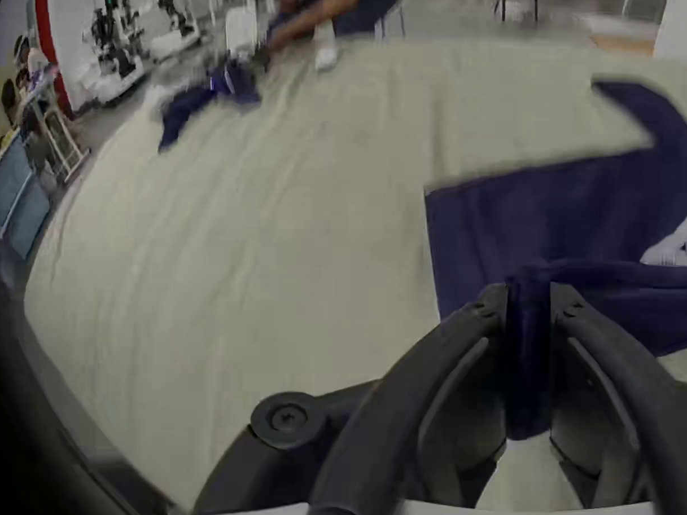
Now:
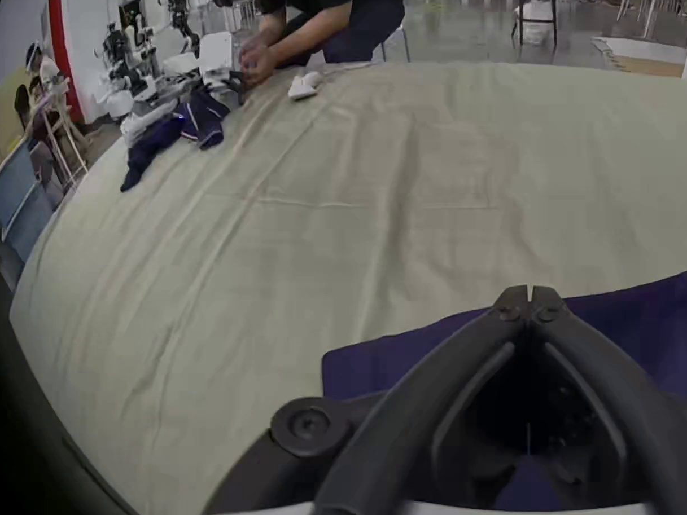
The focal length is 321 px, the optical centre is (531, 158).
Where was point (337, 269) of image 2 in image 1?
[397, 187]
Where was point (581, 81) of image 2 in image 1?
[563, 57]
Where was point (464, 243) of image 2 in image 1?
[488, 167]
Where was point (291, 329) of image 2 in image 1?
[366, 229]
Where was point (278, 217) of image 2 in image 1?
[337, 157]
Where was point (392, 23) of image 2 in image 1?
[391, 1]
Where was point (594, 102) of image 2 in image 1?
[574, 74]
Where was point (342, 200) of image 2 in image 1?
[390, 142]
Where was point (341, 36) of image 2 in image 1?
[348, 14]
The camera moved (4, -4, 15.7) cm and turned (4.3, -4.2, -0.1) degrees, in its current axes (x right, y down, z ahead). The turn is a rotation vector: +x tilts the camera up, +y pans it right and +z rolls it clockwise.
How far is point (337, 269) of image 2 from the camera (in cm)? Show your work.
Match in image 1: (397, 187)
Lens distortion: too large to triangulate
Estimated depth ≈ 27.5 cm
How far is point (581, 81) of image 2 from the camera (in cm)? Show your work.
Match in image 1: (563, 57)
Lens distortion: small
Corrected for the turn = (563, 57) rotated by (-4.3, 4.2, 0.1) degrees = (586, 82)
Parallax in x = 586 − 581 = 5 px, too small to triangulate
Estimated depth ≈ 75.1 cm
